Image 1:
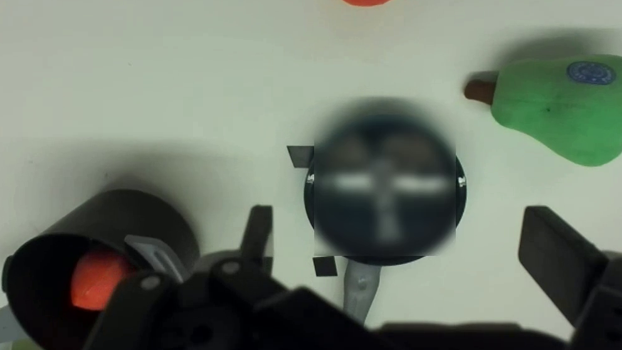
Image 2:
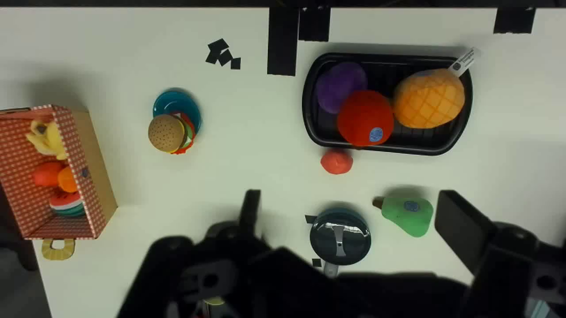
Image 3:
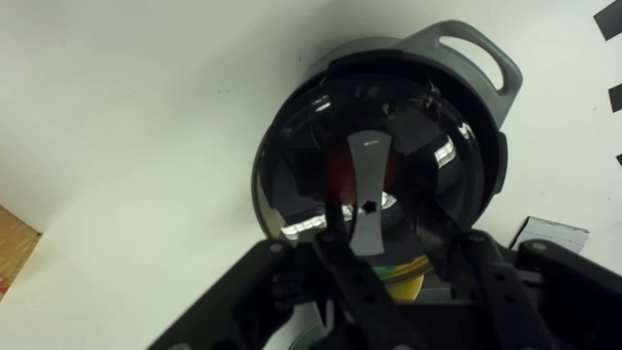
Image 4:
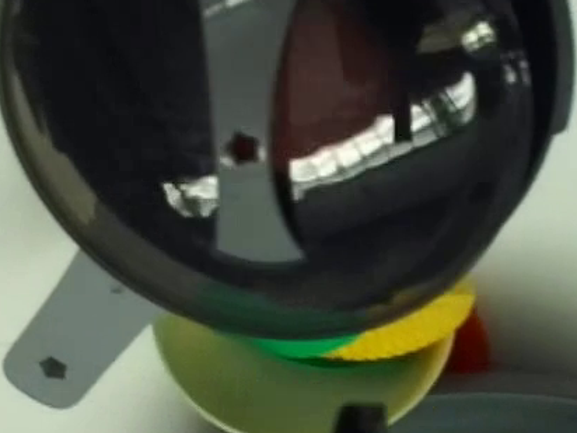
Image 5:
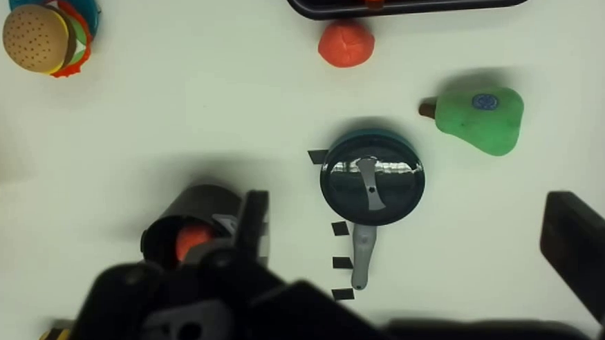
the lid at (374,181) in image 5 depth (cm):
54.5
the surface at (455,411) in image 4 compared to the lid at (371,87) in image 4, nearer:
lid at (371,87) in image 4
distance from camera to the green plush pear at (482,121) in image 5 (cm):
47.2
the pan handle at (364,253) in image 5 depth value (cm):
61.5
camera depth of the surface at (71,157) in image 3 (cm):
27.6
